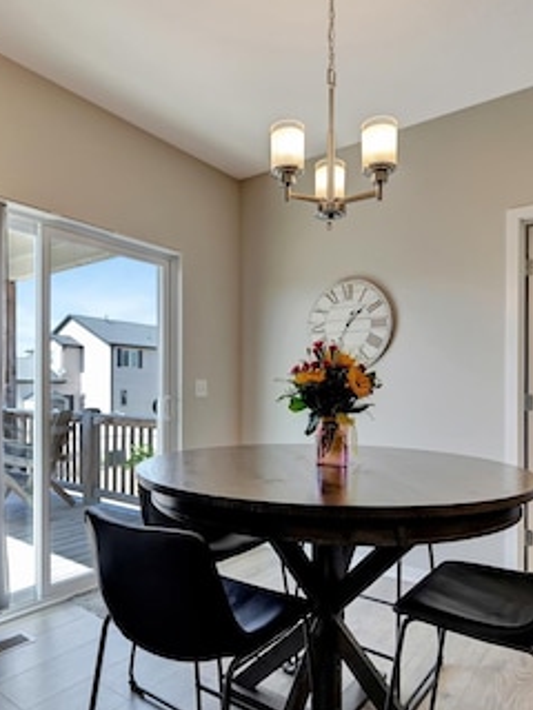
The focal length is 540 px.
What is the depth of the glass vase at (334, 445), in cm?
182.8
